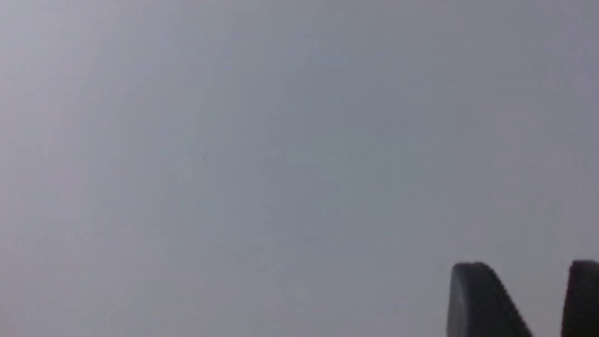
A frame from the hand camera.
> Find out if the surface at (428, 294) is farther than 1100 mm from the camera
nope
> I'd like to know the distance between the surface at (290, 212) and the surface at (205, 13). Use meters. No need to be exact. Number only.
0.21
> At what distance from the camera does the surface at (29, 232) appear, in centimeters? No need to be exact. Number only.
59
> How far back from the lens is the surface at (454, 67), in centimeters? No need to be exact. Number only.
46
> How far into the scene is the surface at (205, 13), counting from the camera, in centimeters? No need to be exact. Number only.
51
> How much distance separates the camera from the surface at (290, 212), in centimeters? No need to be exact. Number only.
51
